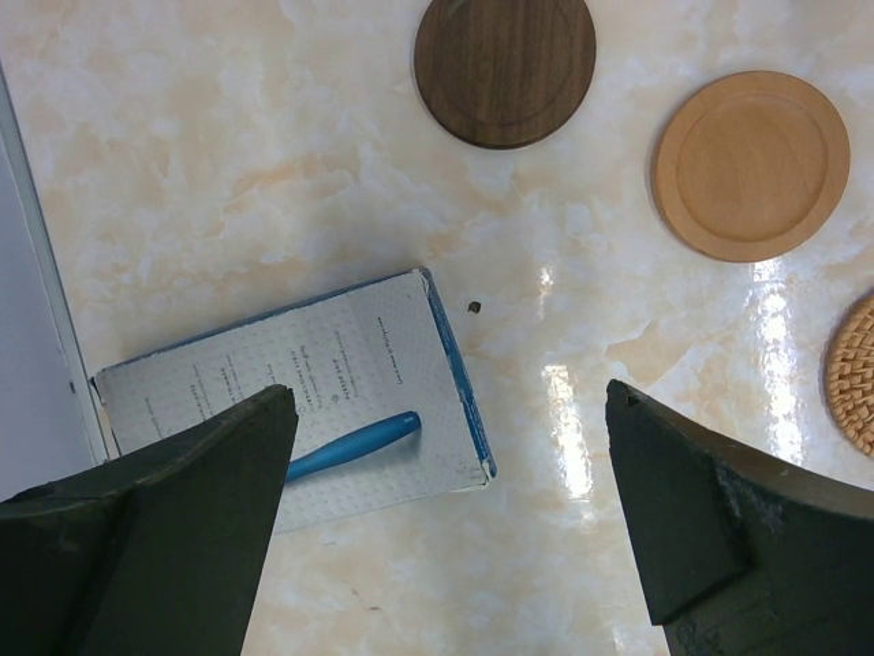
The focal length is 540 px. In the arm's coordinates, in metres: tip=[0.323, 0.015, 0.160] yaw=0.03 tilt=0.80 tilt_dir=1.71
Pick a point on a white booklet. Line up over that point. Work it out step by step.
White booklet: pixel (365, 354)
Where the gripper would land: (481, 343)
Gap right in the image ≈ -0.055 m
Gap up in the image ≈ -0.002 m
Image right, in the arm's axes = (cos(yaw), sin(yaw)) = (cos(0.03), sin(0.03)) = (1.000, 0.030)
Image up, in the arm's axes = (-sin(yaw), cos(yaw)) = (-0.030, 1.000)
Move = gap right * image right + gap up * image up = -0.055 * (1.000, 0.030) + (-0.002) * (-0.030, 1.000) = (-0.055, -0.004) m
Target = tip + move = (0.323, 0.015) + (-0.055, -0.004) = (0.268, 0.011) m
Distance to move = sqrt((-0.055)^2 + (-0.004)^2) = 0.055 m
Lined up before the move (within 0.02 m)? 0.055 >= 0.02, so no
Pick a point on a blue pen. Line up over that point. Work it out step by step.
Blue pen: pixel (372, 438)
Where the gripper would land: (481, 343)
Gap right in the image ≈ -0.053 m
Gap up in the image ≈ -0.044 m
Image right, in the arm's axes = (cos(yaw), sin(yaw)) = (cos(0.03), sin(0.03)) = (1.000, 0.030)
Image up, in the arm's axes = (-sin(yaw), cos(yaw)) = (-0.030, 1.000)
Move = gap right * image right + gap up * image up = -0.053 * (1.000, 0.030) + (-0.044) * (-0.030, 1.000) = (-0.052, -0.046) m
Target = tip + move = (0.323, 0.015) + (-0.052, -0.046) = (0.271, -0.031) m
Distance to move = sqrt((-0.052)^2 + (-0.046)^2) = 0.069 m
Lined up before the move (within 0.02 m)? 0.069 >= 0.02, so no
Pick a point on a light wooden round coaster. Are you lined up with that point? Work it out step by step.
Light wooden round coaster: pixel (751, 163)
Where the gripper would land: (481, 343)
Gap right in the image ≈ 0.133 m
Gap up in the image ≈ 0.089 m
Image right, in the arm's axes = (cos(yaw), sin(yaw)) = (cos(0.03), sin(0.03)) = (1.000, 0.030)
Image up, in the arm's axes = (-sin(yaw), cos(yaw)) = (-0.030, 1.000)
Move = gap right * image right + gap up * image up = 0.133 * (1.000, 0.030) + 0.089 * (-0.030, 1.000) = (0.130, 0.093) m
Target = tip + move = (0.323, 0.015) + (0.130, 0.093) = (0.453, 0.108) m
Distance to move = sqrt(0.130^2 + 0.093^2) = 0.160 m
Lined up (within 0.02 m)? 0.160 >= 0.02, so no
